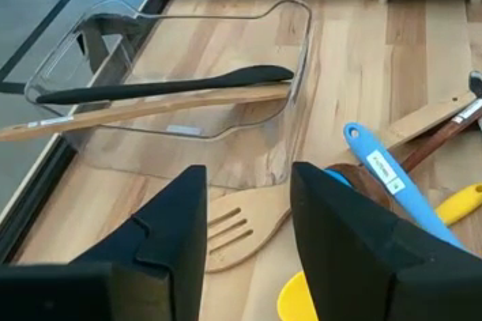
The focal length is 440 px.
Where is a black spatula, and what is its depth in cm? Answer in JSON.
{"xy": [169, 86], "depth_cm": 44.3}
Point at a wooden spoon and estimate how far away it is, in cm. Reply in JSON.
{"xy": [131, 113], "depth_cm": 40.7}
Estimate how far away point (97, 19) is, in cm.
58.6
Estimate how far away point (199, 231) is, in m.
0.08
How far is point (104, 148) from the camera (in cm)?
48.7
